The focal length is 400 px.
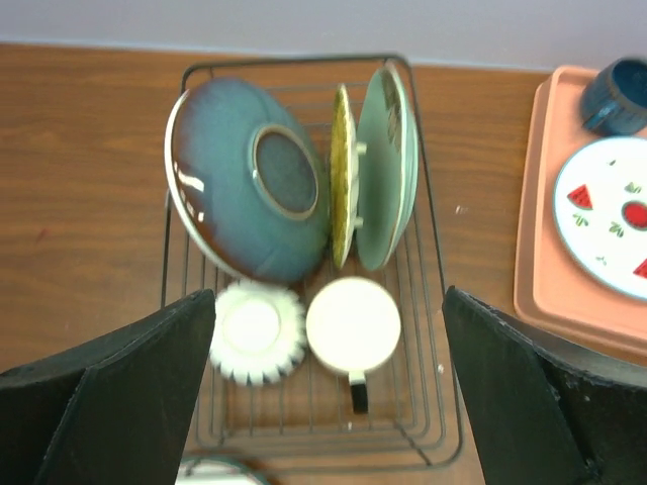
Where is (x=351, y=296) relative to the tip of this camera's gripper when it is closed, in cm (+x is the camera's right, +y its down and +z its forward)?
(1.9, 2.4, 20.3)

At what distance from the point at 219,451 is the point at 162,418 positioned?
0.360 m

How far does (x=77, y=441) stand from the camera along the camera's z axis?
6.9cm

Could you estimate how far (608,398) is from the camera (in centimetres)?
6.1

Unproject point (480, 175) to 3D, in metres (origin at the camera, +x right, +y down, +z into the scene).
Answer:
(0.191, -0.094, 0.509)

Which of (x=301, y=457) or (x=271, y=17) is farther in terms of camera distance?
(x=271, y=17)

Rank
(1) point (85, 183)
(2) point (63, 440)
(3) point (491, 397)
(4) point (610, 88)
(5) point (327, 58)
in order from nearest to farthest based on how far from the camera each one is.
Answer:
(2) point (63, 440)
(3) point (491, 397)
(4) point (610, 88)
(1) point (85, 183)
(5) point (327, 58)

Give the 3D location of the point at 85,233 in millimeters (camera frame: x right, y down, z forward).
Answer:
(-305, -18, 487)

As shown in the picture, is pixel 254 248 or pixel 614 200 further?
pixel 614 200

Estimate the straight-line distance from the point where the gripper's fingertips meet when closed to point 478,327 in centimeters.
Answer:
5.7

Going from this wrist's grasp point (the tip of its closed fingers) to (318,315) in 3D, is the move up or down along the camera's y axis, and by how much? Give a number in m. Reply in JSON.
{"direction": "down", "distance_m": 0.041}

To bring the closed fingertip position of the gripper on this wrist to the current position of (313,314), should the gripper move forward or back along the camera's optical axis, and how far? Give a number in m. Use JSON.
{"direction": "forward", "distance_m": 0.200}

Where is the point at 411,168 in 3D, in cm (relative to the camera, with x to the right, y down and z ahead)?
(6.5, -6.5, 32.2)

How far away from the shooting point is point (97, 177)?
51.1cm

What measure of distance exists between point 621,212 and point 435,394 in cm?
30.6

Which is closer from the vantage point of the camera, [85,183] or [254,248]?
[254,248]

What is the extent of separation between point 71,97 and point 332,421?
1.812 feet

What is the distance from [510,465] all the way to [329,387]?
1.163 ft

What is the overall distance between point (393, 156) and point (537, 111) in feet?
1.004

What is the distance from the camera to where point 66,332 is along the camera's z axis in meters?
0.451

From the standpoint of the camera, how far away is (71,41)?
57.6 cm

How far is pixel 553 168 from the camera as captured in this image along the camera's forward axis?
1.606ft

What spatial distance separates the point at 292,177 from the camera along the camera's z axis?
395mm

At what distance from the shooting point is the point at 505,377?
9.6 centimetres

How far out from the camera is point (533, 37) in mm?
509

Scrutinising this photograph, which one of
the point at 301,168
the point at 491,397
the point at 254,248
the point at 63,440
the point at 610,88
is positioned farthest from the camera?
the point at 610,88

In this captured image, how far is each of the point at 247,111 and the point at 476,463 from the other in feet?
1.367
